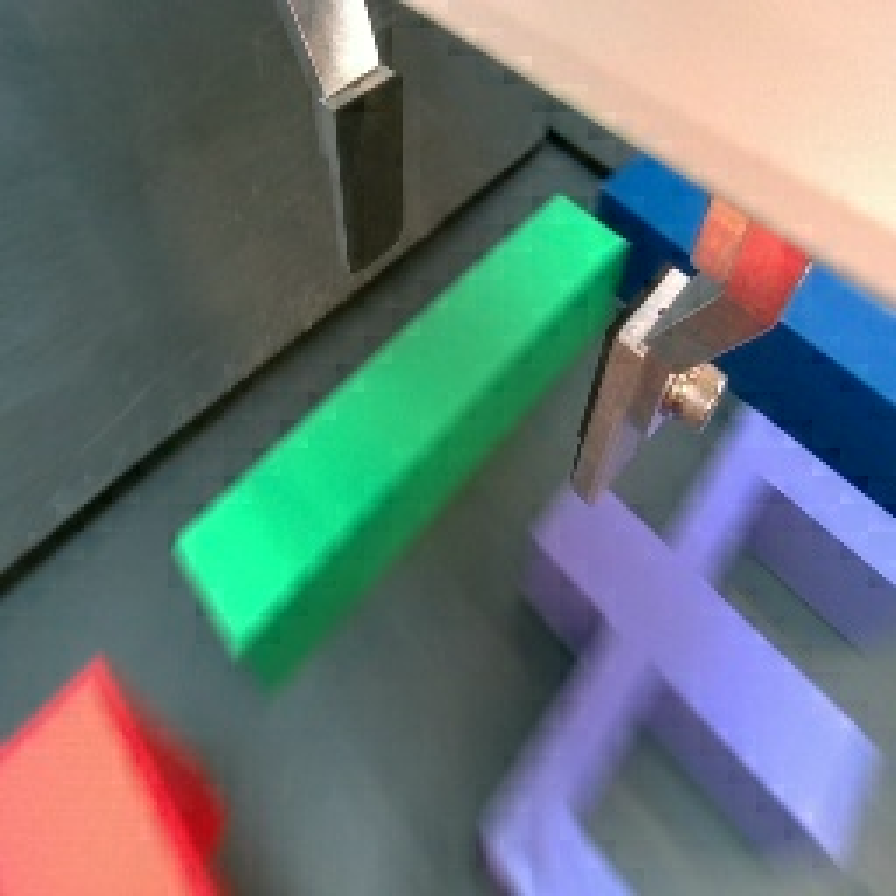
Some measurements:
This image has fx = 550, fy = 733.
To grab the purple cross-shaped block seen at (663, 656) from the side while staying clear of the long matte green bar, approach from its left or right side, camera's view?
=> Right
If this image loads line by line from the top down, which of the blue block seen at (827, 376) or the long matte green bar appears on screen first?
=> The blue block
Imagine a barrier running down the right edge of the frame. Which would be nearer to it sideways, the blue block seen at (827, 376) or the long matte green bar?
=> The blue block
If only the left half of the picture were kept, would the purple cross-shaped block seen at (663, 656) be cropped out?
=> Yes
